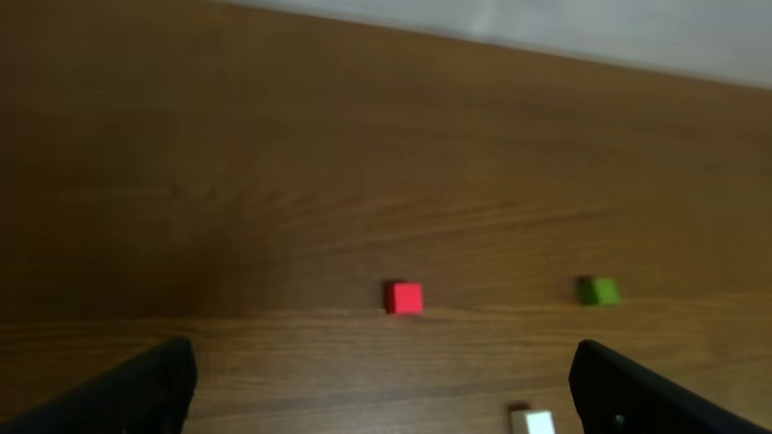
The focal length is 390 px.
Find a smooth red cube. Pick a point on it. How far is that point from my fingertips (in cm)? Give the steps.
Where the fingertips would meet: pixel (378, 362), depth ≈ 9.6 cm
Smooth red cube: pixel (405, 294), depth ≈ 36.4 cm
Ahead = object depth - fingertip depth = 36.4 - 9.6 = 26.8 cm
Right of the fingertips ≈ 2.6 cm
Down from the fingertips ≈ 3.6 cm
Total distance = √(ahead² + right² + down²) = √(26.8² + 2.6² + 3.6²) = 27.2 cm
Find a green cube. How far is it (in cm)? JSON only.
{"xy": [598, 294], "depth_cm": 44.0}
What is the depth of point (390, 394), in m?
0.350
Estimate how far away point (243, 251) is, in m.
0.368
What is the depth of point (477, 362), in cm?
38.1
